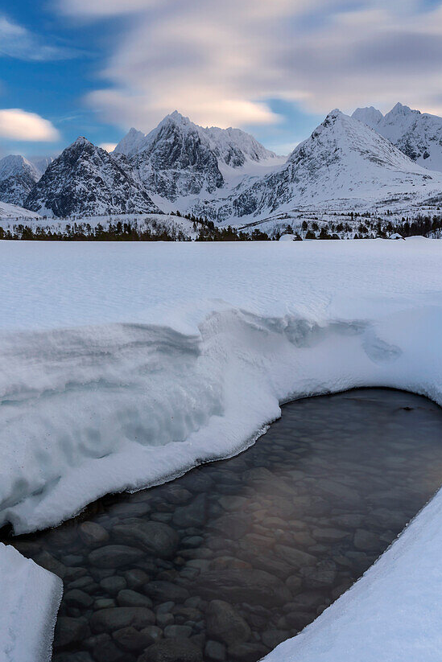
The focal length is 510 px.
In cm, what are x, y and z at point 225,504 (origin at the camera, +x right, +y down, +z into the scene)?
(4, 155, 441)

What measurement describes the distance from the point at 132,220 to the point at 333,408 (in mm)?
19620

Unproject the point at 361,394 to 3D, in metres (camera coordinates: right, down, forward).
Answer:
(1.97, 0.89, 7.06)

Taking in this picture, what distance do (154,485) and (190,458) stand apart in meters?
0.53

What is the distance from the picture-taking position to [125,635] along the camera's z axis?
2994mm

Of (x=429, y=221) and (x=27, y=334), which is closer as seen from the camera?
(x=27, y=334)

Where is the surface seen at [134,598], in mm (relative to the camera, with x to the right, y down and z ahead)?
(-591, 1824, 3303)

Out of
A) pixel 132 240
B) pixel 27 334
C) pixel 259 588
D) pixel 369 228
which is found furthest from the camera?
pixel 369 228

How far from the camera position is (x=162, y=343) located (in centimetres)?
535

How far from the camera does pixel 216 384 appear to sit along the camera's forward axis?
19.1 ft

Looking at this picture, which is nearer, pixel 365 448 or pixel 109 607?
pixel 109 607

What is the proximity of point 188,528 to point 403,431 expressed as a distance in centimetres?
298

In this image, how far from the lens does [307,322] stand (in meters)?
7.32

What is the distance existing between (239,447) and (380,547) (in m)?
1.98

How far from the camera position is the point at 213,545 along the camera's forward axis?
3.85 m

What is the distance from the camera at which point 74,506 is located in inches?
166

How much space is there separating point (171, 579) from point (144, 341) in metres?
2.42

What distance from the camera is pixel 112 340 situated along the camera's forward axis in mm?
4860

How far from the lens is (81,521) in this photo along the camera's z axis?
412 cm

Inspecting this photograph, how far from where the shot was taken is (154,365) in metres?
5.29

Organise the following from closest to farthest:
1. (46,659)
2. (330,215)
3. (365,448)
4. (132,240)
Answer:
1. (46,659)
2. (365,448)
3. (132,240)
4. (330,215)

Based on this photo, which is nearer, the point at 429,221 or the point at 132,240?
the point at 132,240

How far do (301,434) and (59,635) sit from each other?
3485 mm
